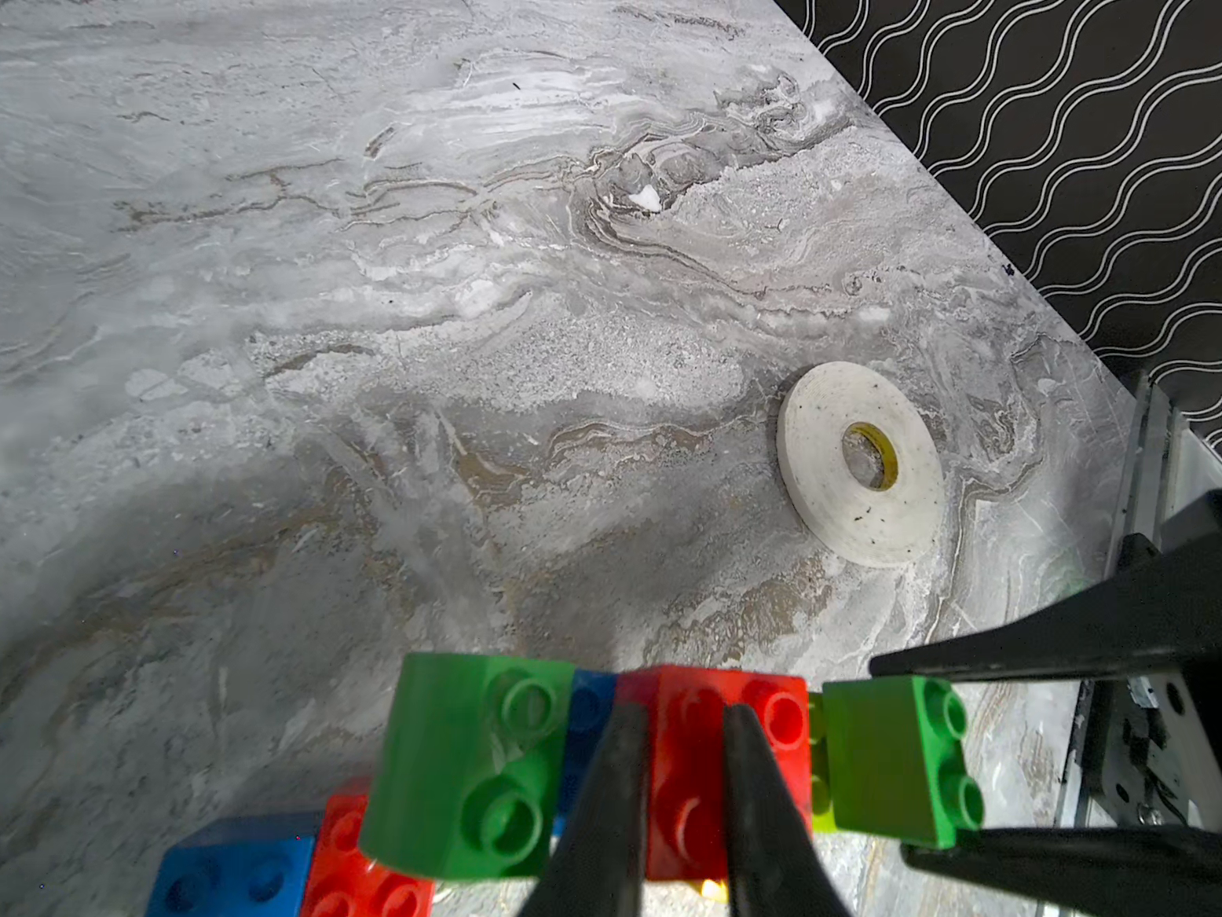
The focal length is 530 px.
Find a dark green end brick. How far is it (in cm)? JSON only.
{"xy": [898, 761], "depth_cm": 12.2}
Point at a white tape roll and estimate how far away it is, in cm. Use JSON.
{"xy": [861, 463], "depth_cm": 32.4}
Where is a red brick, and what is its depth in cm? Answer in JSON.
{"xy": [707, 771], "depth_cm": 9.0}
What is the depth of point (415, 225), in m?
0.259
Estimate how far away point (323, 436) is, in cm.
20.9
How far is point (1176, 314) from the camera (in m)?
0.486
